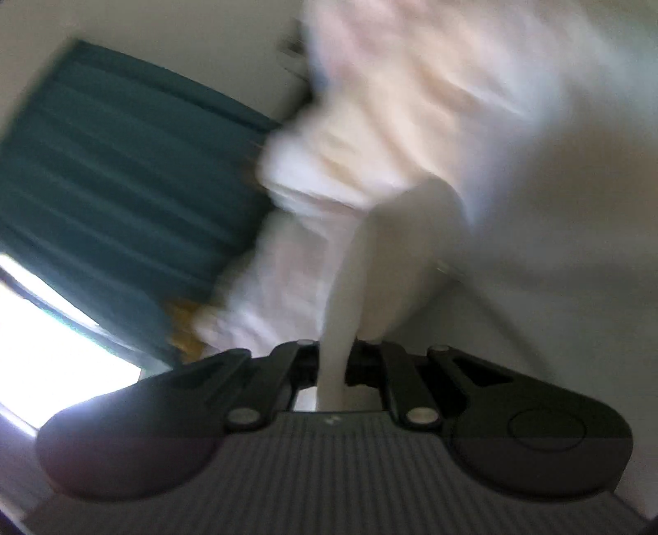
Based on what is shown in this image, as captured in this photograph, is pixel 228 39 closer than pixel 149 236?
Yes

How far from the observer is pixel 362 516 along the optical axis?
0.034 m

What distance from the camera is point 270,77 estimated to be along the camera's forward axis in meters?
1.094

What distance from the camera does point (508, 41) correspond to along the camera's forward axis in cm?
9.9

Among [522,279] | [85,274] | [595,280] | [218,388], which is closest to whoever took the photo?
[218,388]

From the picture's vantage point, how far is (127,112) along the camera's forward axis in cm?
116.8

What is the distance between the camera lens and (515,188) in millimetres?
141

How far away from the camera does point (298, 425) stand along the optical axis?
57 mm

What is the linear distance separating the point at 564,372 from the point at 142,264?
1558mm

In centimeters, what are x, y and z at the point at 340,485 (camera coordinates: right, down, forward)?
(0.1, 3.8, 4.1)

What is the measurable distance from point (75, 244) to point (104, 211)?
0.236 metres

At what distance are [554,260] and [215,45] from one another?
140.9 centimetres

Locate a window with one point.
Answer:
(41, 321)

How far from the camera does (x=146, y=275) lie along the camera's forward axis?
1.270 meters

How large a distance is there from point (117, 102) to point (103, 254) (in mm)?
789

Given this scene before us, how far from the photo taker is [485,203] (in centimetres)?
16.0

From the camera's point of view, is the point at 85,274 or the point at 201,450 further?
the point at 85,274

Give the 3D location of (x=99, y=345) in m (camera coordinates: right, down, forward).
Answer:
(-1.359, 0.508, 1.317)
